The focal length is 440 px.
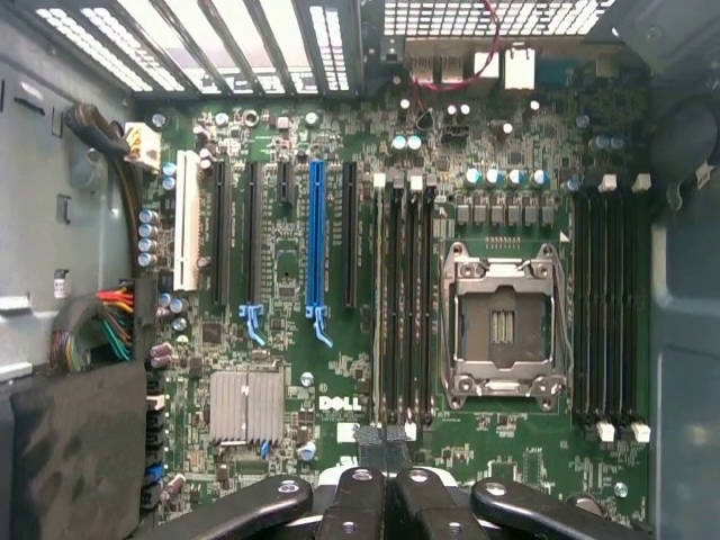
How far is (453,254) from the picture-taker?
281 mm

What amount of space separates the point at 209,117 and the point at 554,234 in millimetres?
236

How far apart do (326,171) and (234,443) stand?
183 mm

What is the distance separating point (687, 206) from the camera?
0.819 ft

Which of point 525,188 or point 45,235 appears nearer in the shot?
point 45,235

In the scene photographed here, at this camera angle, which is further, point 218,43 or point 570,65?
point 570,65

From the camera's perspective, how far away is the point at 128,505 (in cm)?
24.7

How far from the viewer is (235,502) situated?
0.305ft

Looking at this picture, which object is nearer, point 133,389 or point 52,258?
point 52,258

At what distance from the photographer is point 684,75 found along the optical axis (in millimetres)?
232

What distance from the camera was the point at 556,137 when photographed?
0.28 m

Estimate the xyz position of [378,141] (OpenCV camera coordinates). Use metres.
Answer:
(0.013, -0.087, 0.287)

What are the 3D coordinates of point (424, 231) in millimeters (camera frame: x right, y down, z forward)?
(42, -28, 282)

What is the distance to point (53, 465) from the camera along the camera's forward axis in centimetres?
18.9

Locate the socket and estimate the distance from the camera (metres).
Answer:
(501, 325), 0.278 metres

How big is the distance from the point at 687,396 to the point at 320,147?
0.26 meters

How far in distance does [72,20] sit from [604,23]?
26.7 centimetres

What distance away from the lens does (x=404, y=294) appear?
0.924 ft
